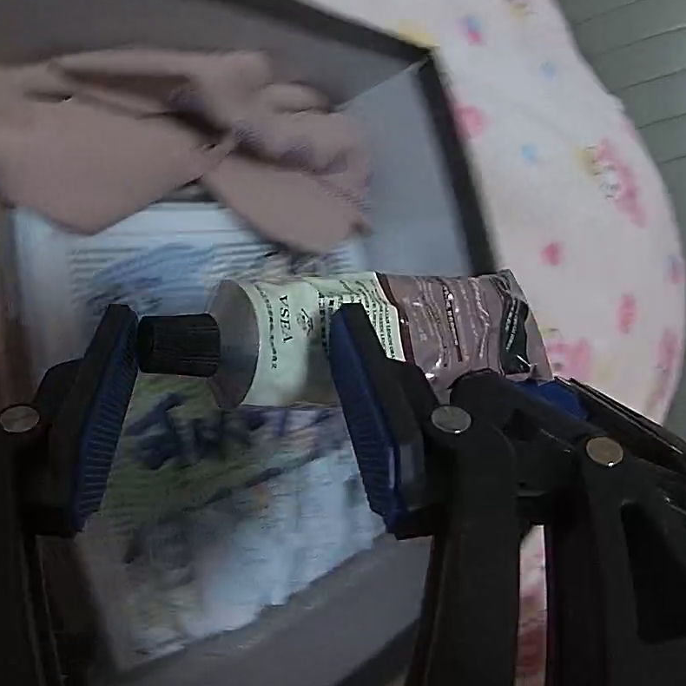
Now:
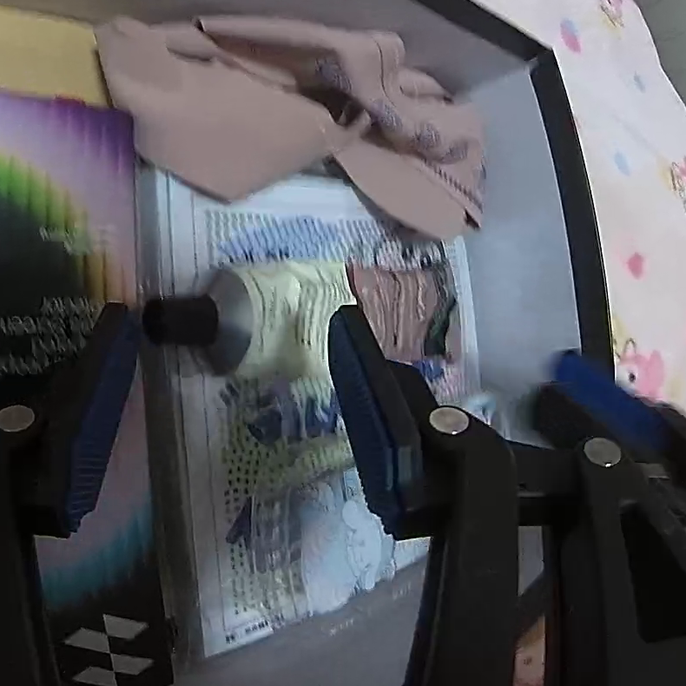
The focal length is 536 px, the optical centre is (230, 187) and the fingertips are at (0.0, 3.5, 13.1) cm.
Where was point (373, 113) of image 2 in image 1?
[239, 133]
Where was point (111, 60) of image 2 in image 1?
out of view
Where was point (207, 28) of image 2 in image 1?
[66, 66]
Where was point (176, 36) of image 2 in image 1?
[35, 78]
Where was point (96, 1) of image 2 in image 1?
out of view
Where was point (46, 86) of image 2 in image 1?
out of view
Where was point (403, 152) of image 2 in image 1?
[279, 166]
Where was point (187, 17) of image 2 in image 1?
[46, 58]
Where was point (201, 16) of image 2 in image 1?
[60, 56]
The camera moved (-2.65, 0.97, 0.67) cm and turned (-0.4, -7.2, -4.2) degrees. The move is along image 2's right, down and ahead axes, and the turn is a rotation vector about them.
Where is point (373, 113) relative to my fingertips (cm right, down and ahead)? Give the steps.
Same point in image 1: (239, 133)
Lens distortion: too large to triangulate
Depth by eye ≈ 20.9 cm
Right of the camera ≈ 5.8 cm
Down from the camera ≈ -3.0 cm
Offset = (right, down, depth) - fingertips = (5.8, -3.0, 20.9) - (0.0, 3.5, 13.1) = (5.8, -6.5, 7.8) cm
Between the fingers? no
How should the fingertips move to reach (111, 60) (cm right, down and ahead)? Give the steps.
Same point in image 1: out of view, so can't triangulate
Depth by eye ≈ 17.7 cm
Right of the camera ≈ -4.1 cm
Down from the camera ≈ -4.4 cm
Offset = (right, down, depth) - fingertips = (-4.1, -4.4, 17.7) - (0.0, 3.5, 13.1) = (-4.1, -7.9, 4.6) cm
Between the fingers? no
